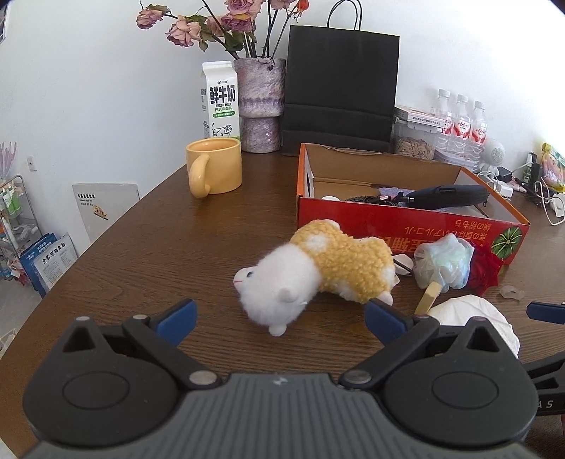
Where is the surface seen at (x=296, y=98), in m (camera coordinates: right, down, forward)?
(0.035, -0.313, 0.544)

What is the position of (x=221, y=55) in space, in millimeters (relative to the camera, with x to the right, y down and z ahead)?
(-162, -498, 590)

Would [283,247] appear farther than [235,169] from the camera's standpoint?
No

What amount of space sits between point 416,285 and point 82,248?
1481mm

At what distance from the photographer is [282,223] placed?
0.354 m

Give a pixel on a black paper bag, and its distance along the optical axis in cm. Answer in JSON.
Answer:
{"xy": [339, 88], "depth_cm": 51.5}

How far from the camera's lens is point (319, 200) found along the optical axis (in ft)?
0.834

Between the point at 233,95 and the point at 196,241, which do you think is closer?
the point at 196,241

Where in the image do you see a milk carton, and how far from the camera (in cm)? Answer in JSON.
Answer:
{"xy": [220, 101], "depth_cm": 51.4}

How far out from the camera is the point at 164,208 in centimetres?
38.5

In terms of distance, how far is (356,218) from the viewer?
261 mm

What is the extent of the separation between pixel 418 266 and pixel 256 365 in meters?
0.182

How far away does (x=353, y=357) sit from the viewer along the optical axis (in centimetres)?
18.7

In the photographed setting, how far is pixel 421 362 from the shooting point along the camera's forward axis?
6.0 centimetres

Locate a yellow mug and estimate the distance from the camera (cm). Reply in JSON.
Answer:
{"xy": [215, 170], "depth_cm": 40.0}

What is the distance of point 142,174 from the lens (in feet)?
2.733

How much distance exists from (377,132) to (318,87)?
0.558 ft

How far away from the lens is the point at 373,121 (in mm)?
537

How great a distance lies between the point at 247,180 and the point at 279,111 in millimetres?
219

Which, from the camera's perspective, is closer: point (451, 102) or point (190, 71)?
point (451, 102)
